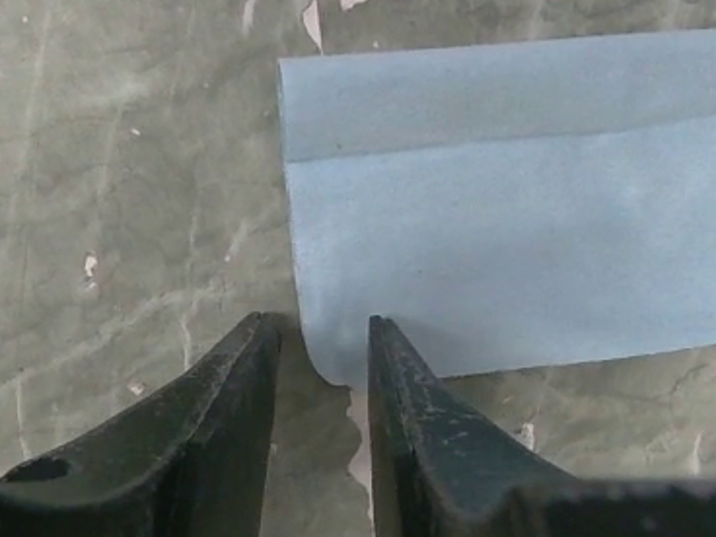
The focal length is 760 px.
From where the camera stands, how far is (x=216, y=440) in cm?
9.3

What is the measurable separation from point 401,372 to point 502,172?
6.1 centimetres

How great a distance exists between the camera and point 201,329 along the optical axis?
0.497ft

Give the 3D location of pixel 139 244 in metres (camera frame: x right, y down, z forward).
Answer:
(-0.042, -0.005, 0.146)

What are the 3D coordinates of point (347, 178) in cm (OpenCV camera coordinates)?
(-0.2, -1.8, 14.9)

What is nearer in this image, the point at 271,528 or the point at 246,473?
the point at 246,473

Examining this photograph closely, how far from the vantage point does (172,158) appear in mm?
144

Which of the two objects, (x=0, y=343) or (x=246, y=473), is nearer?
(x=246, y=473)

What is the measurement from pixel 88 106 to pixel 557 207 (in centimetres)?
9.4

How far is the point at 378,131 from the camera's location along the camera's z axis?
14.8 cm

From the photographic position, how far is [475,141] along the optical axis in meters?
0.152

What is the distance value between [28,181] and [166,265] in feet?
0.097

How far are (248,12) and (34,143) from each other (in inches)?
1.82

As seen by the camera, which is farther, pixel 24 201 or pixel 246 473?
pixel 24 201

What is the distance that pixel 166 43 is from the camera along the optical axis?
13.9 cm

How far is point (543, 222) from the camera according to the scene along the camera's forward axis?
158mm

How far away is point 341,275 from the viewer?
15.3 centimetres

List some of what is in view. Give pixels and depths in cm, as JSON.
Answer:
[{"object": "cloth", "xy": [588, 216], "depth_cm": 15.9}]
